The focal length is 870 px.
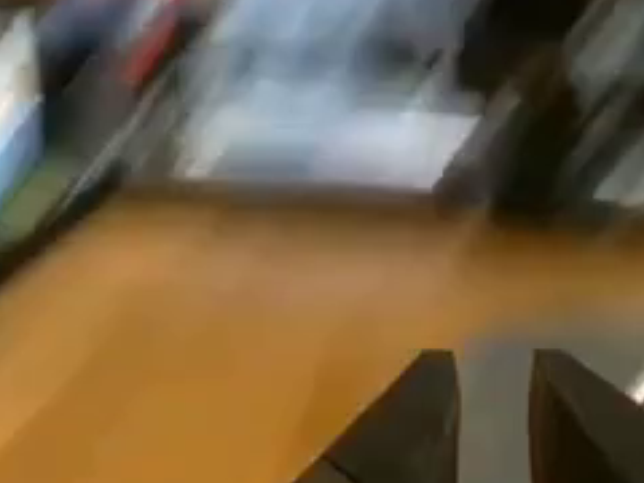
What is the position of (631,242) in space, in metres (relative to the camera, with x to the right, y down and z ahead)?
(0.298, 0.001, 0.810)

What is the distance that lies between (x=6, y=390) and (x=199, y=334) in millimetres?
142

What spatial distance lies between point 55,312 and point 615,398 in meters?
0.644

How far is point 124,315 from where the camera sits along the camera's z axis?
0.694m

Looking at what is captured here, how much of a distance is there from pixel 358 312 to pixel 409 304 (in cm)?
4.3

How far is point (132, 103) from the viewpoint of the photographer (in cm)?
261.7

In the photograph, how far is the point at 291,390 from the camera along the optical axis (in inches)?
23.10

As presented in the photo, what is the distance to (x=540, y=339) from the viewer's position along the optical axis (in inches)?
25.07

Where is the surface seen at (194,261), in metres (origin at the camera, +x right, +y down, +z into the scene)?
(-0.111, 0.018, 0.790)

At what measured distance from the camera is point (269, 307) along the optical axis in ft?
2.341

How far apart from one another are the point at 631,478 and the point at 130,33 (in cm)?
278.3

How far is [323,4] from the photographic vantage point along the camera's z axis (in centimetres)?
296.1

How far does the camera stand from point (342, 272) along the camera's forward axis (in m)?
0.777

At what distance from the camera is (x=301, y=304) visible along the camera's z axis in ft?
2.341

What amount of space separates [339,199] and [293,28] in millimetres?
2172

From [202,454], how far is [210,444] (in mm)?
13

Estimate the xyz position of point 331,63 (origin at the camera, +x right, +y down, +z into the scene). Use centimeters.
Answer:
(3.9, -61.3, 299.7)

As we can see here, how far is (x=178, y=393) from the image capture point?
584 millimetres
